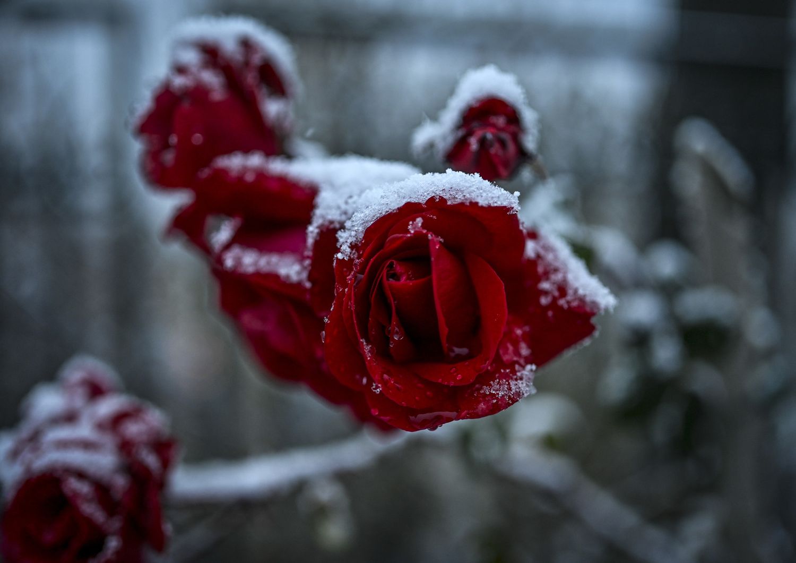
### In this image, which is closer: the spot at pixel (274,266) or the spot at pixel (406,381)?
The spot at pixel (406,381)

### Please tell me the depth of the rose bud at (450,300) as seen from the camera. Use cm.
18.3 cm

### What depth would a depth sensor at the camera report for the spot at pixel (424,297), in cm?
18.5 cm

### How far does the spot at pixel (354,244) lie from the point of view of this shot, in cm?
18.5 cm

### How long would a straight line from the rose bud at (450,300) to the spot at pixel (274,266) be, in cm?
6.6 cm

### Let me check the distance from the spot at pixel (424,297) to the spot at pixel (406,381). Use cm.
2.3 cm

